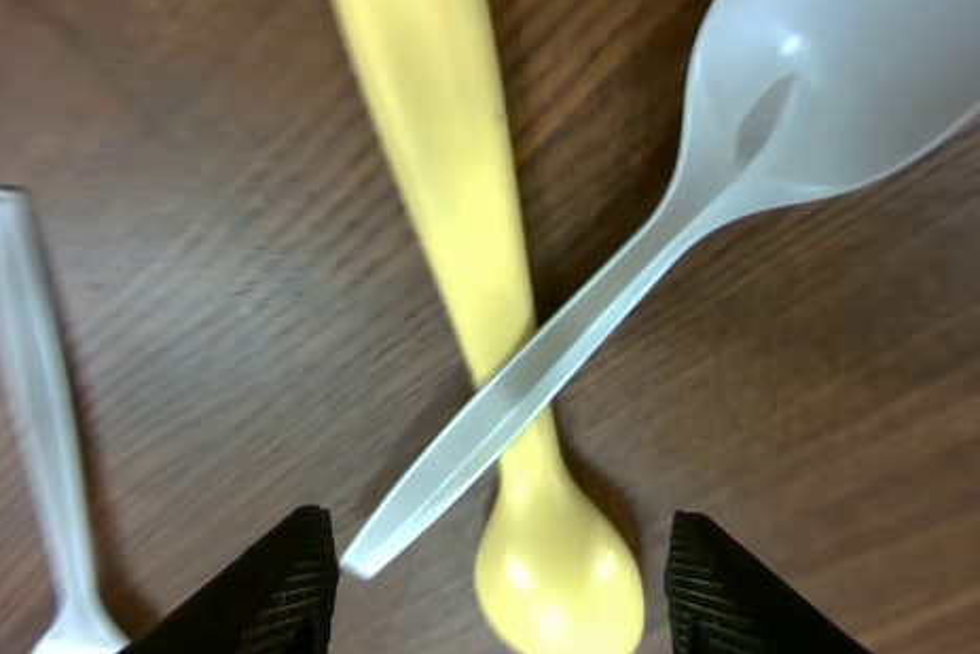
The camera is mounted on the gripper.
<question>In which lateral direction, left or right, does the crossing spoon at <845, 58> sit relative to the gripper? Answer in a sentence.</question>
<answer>I'd say right.</answer>
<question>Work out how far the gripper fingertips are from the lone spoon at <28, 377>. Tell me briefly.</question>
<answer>11.6 centimeters away.</answer>
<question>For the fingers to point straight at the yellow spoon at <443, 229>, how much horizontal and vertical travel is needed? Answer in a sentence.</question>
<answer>Move 0.9 centimeters to the left and 3.4 centimeters up to align with the yellow spoon at <443, 229>.</answer>
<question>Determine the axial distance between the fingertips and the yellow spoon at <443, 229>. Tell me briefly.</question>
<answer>Roughly 3.3 centimeters ahead of the tips.</answer>
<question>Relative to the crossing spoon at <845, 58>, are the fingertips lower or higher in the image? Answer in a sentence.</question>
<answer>In the image, the fingertips appear lower than the crossing spoon at <845, 58>.</answer>
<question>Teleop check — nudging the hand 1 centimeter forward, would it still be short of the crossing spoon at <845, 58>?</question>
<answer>yes</answer>
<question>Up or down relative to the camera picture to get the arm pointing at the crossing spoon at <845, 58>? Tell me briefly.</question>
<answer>Up, toward the crossing spoon at <845, 58>.</answer>
